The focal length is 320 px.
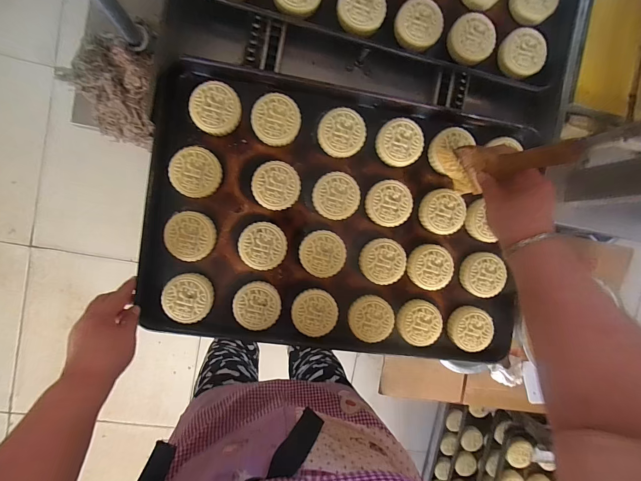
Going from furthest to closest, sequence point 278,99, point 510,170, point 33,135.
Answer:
point 33,135 > point 278,99 > point 510,170

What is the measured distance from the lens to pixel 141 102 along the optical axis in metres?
0.459

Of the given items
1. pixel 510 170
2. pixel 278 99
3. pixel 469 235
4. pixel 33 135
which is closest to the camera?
pixel 510 170

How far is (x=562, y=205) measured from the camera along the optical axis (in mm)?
593

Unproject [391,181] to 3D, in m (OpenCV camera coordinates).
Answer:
(0.111, -0.092, 0.501)

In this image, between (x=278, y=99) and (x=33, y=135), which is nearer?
(x=278, y=99)

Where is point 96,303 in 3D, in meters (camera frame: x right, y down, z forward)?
(-0.288, 0.081, 0.411)

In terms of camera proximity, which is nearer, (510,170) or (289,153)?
(510,170)

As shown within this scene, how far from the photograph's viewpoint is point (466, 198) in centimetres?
52.2

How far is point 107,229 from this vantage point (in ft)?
3.918

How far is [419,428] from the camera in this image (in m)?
1.319

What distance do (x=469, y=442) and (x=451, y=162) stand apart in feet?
3.253

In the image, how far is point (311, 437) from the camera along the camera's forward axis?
1.308 feet

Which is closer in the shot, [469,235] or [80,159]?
[469,235]

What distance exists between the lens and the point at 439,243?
1.769 ft

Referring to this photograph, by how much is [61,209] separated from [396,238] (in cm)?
117.9

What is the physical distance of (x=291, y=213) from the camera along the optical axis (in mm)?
505

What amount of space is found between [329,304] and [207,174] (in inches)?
10.51

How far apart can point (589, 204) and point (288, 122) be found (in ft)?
1.823

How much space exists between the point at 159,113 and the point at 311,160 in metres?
0.226

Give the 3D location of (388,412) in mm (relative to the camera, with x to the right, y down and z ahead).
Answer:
(284, 712, 1324)

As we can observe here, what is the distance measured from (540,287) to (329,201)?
28.9 cm

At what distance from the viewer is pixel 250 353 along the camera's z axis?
3.320ft
